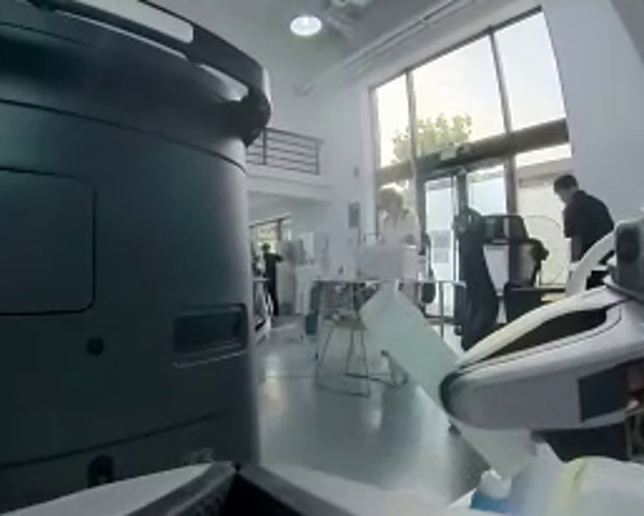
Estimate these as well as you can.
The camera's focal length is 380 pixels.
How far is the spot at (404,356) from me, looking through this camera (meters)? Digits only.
0.18
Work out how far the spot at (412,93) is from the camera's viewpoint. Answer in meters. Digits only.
6.03
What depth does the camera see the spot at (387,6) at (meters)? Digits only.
5.19
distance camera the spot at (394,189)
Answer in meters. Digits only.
6.17
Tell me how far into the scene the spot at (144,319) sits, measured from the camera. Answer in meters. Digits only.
0.34
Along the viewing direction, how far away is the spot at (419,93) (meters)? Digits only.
5.94
